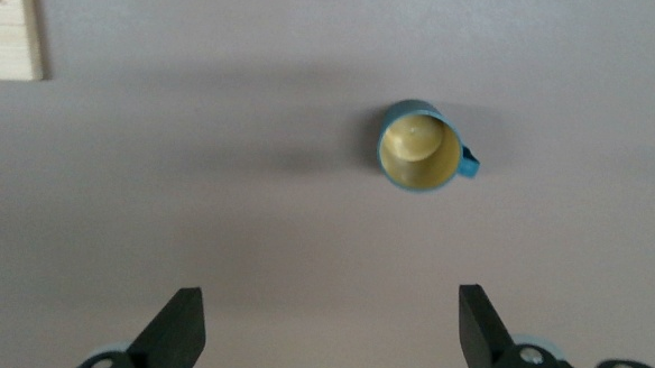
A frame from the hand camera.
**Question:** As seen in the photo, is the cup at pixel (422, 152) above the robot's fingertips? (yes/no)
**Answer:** yes

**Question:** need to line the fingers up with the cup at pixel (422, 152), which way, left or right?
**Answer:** right

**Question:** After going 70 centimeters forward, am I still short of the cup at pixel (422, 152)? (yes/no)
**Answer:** no

